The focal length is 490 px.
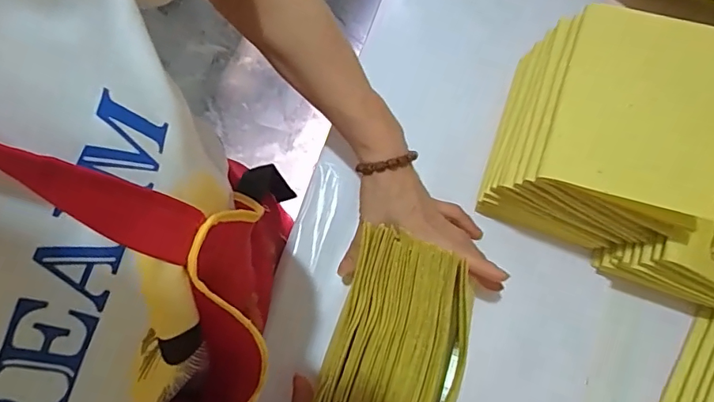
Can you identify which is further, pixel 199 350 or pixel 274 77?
pixel 274 77

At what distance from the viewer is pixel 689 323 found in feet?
1.488

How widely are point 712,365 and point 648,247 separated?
0.408 feet

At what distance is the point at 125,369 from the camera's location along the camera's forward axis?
192mm

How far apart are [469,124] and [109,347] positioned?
488mm

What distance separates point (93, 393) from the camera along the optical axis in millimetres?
181

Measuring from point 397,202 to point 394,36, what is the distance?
0.265 m

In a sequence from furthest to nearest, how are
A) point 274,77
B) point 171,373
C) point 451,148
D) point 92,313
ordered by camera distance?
1. point 274,77
2. point 451,148
3. point 171,373
4. point 92,313

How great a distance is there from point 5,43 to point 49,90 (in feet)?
0.062

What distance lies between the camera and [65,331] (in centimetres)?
17.4

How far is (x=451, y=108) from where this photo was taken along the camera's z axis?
0.588 m

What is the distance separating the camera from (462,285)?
356 millimetres

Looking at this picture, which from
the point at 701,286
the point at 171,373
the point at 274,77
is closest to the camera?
the point at 171,373

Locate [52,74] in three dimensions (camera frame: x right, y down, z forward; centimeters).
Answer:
(-10.8, -4.5, 16.8)

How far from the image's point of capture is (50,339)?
0.557 ft

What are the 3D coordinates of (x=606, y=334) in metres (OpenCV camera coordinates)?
(0.231, 0.124, 0.464)

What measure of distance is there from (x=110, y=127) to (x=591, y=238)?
15.69 inches

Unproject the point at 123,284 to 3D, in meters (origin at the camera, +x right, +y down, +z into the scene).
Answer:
(-0.091, 0.032, 0.185)

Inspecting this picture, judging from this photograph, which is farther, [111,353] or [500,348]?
[500,348]

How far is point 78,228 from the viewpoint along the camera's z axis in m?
0.174

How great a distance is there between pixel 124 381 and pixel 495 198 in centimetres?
33.4

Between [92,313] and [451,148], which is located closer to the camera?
[92,313]

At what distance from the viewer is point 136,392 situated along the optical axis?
0.648 feet
